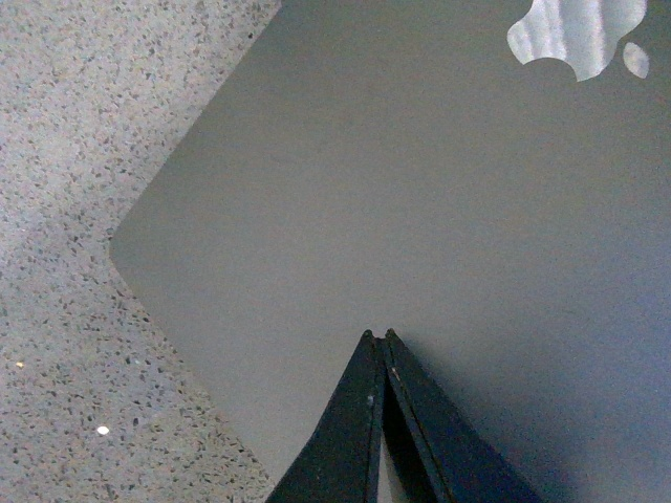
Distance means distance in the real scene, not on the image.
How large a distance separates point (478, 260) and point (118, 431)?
0.156 m

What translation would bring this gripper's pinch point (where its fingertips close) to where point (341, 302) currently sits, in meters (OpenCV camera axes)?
(-0.007, -0.009, 0.014)

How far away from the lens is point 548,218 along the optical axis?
0.095 meters

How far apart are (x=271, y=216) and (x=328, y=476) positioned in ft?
0.296

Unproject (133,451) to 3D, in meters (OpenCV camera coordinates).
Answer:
(-0.080, 0.077, 0.165)

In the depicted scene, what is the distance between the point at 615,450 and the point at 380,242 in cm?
6.8

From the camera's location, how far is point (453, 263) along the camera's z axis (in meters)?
0.103

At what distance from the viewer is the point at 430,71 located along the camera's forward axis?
0.115 m

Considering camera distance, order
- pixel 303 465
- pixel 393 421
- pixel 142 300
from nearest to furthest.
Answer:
pixel 303 465
pixel 393 421
pixel 142 300

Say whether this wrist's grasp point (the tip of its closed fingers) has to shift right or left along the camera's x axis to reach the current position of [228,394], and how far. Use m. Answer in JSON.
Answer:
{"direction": "left", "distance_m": 0.045}

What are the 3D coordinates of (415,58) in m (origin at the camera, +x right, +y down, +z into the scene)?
(0.023, -0.057, 0.118)

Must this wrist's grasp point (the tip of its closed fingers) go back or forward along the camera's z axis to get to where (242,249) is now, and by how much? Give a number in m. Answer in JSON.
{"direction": "forward", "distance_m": 0.039}

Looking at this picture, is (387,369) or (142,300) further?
(142,300)

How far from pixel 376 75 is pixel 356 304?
0.225 ft

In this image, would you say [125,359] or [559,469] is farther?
[125,359]

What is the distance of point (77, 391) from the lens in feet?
0.572

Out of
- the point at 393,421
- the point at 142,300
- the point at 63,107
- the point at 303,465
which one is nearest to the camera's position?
the point at 303,465

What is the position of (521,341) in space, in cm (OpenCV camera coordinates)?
(4.2, 1.9, 9.3)

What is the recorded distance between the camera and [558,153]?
0.320 ft

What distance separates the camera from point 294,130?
14.3cm

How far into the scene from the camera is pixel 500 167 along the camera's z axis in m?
0.102

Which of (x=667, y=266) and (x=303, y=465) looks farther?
(x=667, y=266)

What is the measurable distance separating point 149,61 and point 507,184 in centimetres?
16.7

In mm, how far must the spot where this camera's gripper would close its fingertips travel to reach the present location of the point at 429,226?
34

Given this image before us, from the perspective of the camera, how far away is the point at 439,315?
0.102 meters

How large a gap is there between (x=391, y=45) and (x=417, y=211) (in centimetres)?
5.3

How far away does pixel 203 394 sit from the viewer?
0.159m
